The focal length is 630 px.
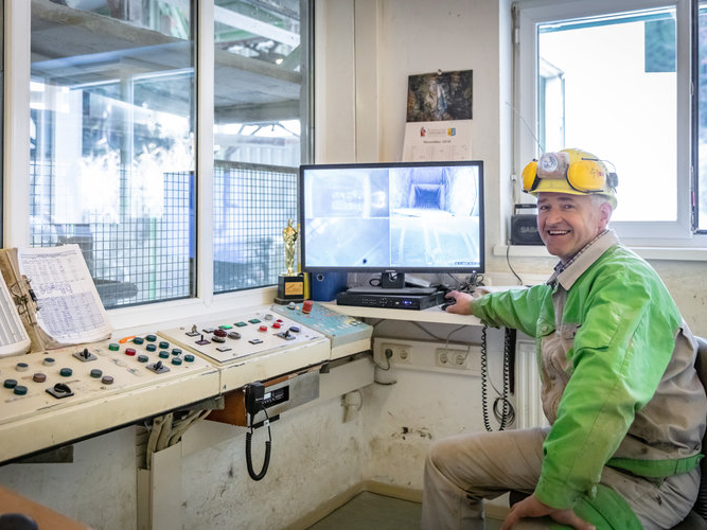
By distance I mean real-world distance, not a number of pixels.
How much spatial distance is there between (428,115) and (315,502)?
67.5 inches

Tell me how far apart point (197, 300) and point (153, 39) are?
35.7 inches

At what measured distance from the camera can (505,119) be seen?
8.93 ft

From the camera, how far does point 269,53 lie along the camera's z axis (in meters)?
2.72

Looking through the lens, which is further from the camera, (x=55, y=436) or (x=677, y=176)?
(x=677, y=176)

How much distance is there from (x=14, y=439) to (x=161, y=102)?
130 centimetres

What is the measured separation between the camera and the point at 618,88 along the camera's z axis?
104 inches

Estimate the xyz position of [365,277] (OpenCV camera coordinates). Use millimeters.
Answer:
(52, 54, 2823)

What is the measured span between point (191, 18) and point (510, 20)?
1384 mm

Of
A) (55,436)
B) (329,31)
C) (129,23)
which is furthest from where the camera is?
(329,31)

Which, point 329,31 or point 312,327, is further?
point 329,31

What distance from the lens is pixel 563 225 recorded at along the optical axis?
177 centimetres

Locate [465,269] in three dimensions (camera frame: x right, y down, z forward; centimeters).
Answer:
(43, 2, 241)

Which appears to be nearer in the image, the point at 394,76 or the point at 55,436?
the point at 55,436

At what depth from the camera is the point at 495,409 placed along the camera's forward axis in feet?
8.52

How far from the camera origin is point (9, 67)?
5.46ft

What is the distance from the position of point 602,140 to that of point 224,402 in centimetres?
188

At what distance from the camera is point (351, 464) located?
281 centimetres

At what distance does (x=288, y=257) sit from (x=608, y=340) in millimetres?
1446

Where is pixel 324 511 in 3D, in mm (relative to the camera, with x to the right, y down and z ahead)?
(-119, 1021, 2628)

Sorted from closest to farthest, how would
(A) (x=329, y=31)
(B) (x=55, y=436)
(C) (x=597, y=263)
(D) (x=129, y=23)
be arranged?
(B) (x=55, y=436)
(C) (x=597, y=263)
(D) (x=129, y=23)
(A) (x=329, y=31)

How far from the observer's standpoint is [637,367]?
4.52 ft

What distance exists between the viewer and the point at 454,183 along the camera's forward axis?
2413mm
